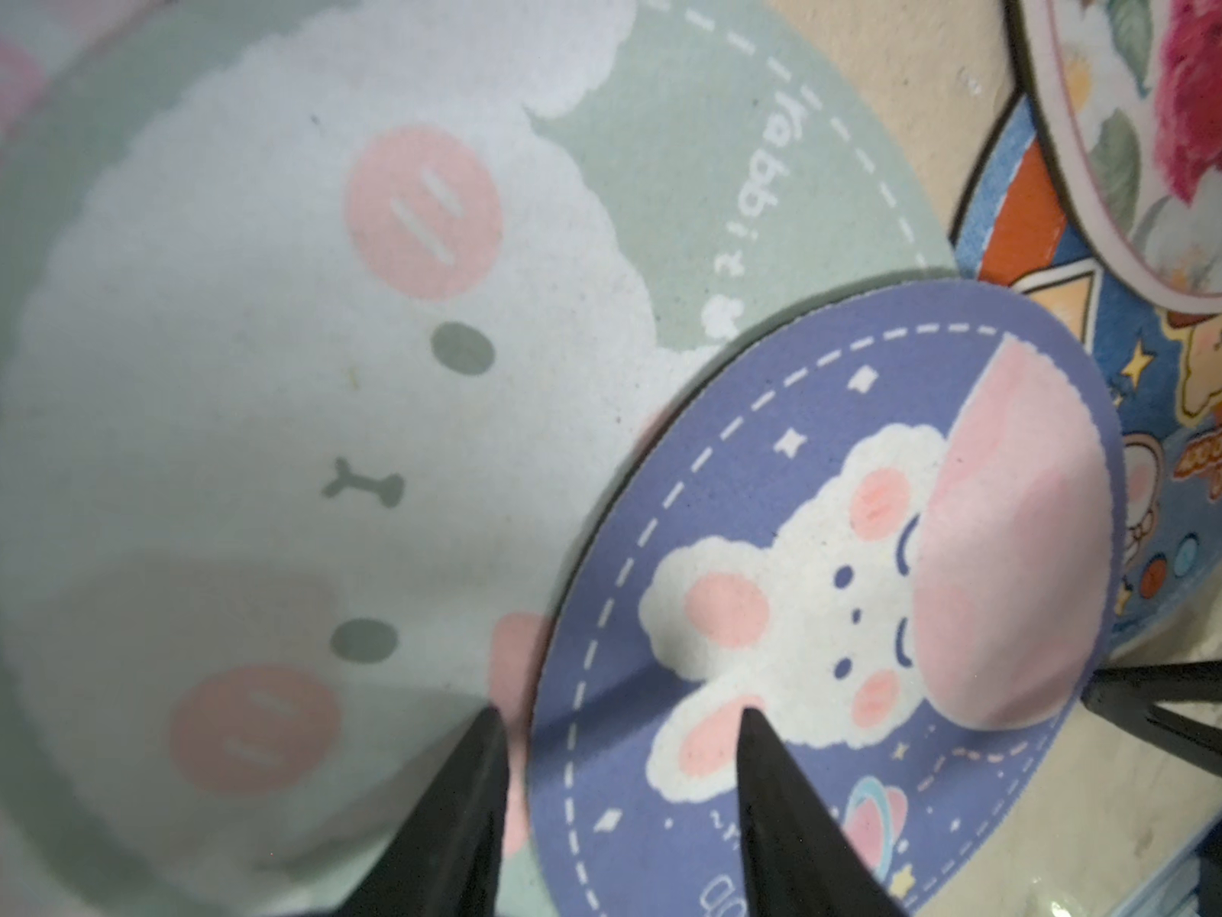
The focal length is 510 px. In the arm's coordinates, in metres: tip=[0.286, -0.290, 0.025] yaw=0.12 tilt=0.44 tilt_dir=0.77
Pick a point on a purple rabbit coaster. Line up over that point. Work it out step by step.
Purple rabbit coaster: at (798, 556)
Going straight down, the gripper lands at: (626, 704)
Offset right in the image ≈ 0.040 m
Offset up in the image ≈ 0.024 m
Image right, in the arm's axes = (cos(yaw), sin(yaw)) = (cos(0.12), sin(0.12)) = (0.993, 0.120)
Image up, in the arm's axes = (-sin(yaw), cos(yaw)) = (-0.120, 0.993)
Move = offset right × image right + offset up × image up = 0.040 × (0.993, 0.120) + 0.024 × (-0.120, 0.993) = (0.037, 0.029) m
New position = tip + move = (0.286, -0.290) + (0.037, 0.029) = (0.323, -0.261) m
Distance to move = √(0.037² + 0.029²) = 0.047 m
Lined up before the move (within 0.02 m)? 0.047 ≥ 0.02, so no
